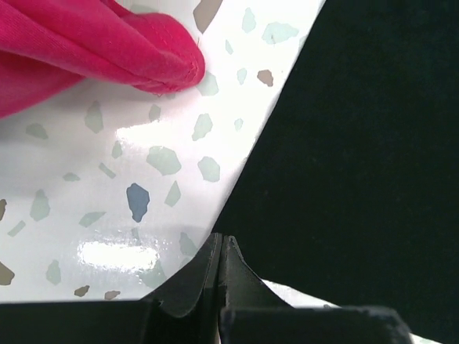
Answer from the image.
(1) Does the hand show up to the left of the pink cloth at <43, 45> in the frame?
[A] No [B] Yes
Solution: [A] No
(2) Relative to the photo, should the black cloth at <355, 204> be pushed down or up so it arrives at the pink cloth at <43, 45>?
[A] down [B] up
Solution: [B] up
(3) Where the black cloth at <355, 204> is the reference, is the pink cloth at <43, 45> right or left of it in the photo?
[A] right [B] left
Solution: [B] left
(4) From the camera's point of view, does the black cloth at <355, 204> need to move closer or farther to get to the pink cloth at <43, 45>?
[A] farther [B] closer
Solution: [B] closer
